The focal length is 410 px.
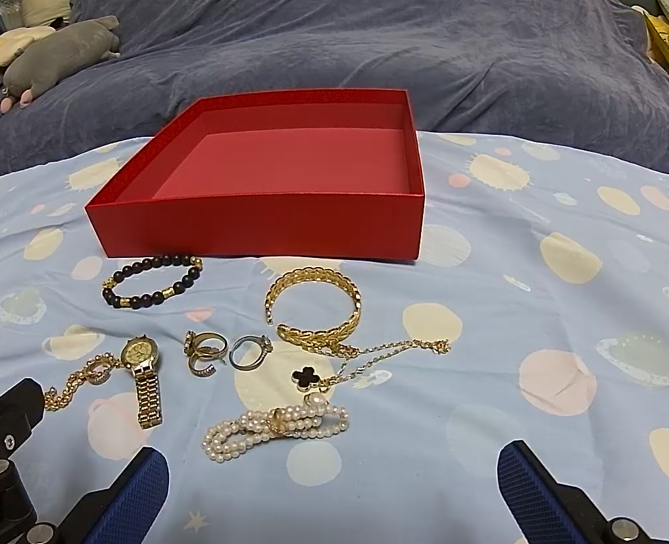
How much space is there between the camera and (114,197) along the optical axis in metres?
0.292

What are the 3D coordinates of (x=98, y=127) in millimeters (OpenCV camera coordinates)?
(-582, -383, 848)

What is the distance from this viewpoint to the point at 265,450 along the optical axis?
16.9 cm

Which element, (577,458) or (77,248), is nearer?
(577,458)

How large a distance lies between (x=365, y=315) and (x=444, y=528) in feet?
0.415

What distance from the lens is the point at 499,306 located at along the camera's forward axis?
23.6 cm

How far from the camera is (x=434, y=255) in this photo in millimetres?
274

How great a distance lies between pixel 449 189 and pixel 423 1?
101.8 cm

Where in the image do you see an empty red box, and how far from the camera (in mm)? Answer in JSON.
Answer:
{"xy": [262, 223], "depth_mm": 254}

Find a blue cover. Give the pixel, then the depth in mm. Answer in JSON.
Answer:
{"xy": [362, 11], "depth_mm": 1017}

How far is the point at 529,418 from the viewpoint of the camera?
17.7 centimetres

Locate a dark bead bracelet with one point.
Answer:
[150,281]

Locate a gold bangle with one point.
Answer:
[315, 306]

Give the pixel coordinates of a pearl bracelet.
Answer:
[273,427]

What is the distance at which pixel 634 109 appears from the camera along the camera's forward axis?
75.1 centimetres

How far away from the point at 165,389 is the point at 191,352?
2.6 centimetres

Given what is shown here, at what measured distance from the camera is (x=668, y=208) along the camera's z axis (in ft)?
1.128

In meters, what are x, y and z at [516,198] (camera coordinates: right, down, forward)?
(0.162, -0.070, 0.334)

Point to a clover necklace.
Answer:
(307, 377)

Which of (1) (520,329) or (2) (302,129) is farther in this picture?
(2) (302,129)

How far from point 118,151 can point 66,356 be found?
0.327 m

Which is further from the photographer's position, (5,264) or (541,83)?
(541,83)

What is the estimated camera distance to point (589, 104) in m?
0.759
